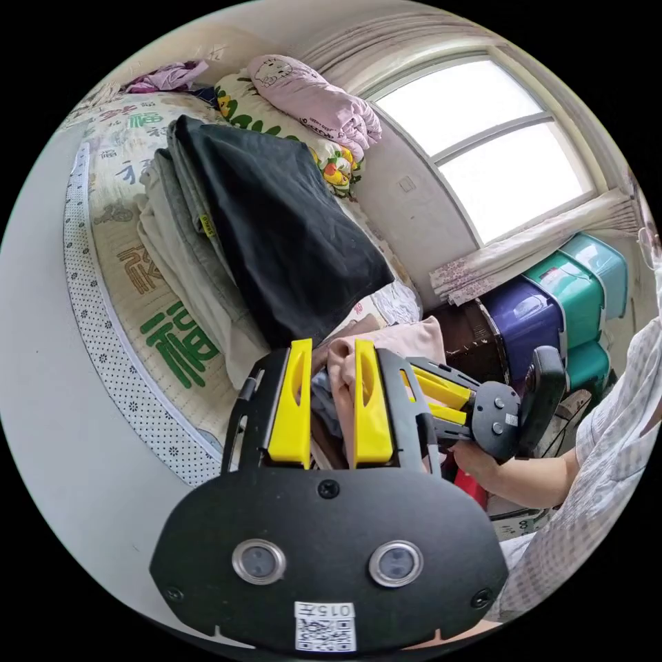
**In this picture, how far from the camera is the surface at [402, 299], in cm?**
~80.6 centimeters

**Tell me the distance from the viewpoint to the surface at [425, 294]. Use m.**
~1.171 meters

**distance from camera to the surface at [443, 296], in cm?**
~99.6 centimeters

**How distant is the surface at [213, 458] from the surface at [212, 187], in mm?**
~286 millimeters

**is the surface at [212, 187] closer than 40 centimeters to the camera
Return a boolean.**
true

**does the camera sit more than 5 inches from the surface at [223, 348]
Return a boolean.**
true

